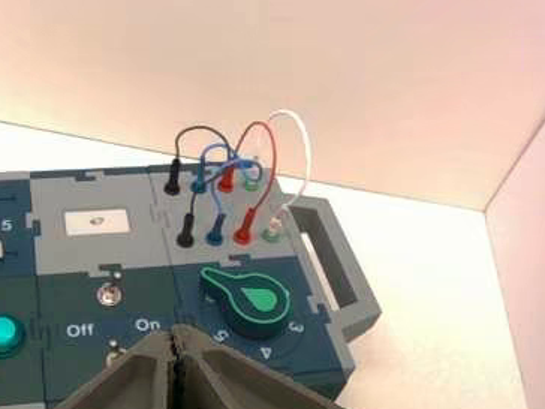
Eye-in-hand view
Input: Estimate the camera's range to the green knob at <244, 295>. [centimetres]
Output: Roughly 43.4 centimetres.
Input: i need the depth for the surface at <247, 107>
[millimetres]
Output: Somewhere near 635 millimetres.
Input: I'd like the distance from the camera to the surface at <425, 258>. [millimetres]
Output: Somewhere near 664 millimetres.
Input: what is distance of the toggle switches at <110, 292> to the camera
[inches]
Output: The depth is 17.1 inches.
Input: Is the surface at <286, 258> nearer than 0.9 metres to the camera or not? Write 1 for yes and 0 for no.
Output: 1
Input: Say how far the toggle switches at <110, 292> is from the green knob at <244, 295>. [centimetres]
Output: They're about 9.4 centimetres apart.
